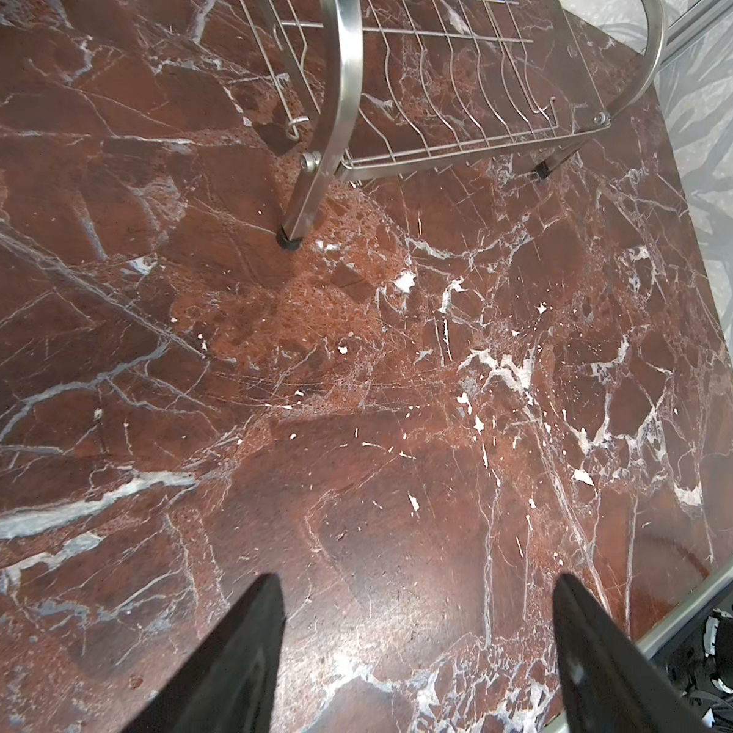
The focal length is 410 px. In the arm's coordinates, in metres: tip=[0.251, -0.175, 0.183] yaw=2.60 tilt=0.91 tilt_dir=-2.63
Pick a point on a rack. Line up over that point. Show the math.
Rack: at (423, 85)
Where the gripper would land: (255, 539)
Gap right in the picture: about 0.108 m
Gap up in the picture: about 0.365 m
Picture right, in the arm's axes = (cos(yaw), sin(yaw)) = (cos(2.60), sin(2.60)) = (-0.857, 0.516)
Picture up, in the arm's axes = (-sin(yaw), cos(yaw)) = (-0.516, -0.857)
Move = gap right * picture right + gap up * picture up = 0.108 * (-0.857, 0.516) + 0.365 * (-0.516, -0.857) = (-0.281, -0.257) m
Goal = tip + move = (0.251, -0.175) + (-0.281, -0.257) = (-0.030, -0.432) m
Length of the move = sqrt((-0.281)^2 + (-0.257)^2) = 0.381 m
Already lined up (within 0.02 m)? 0.381 >= 0.02, so no
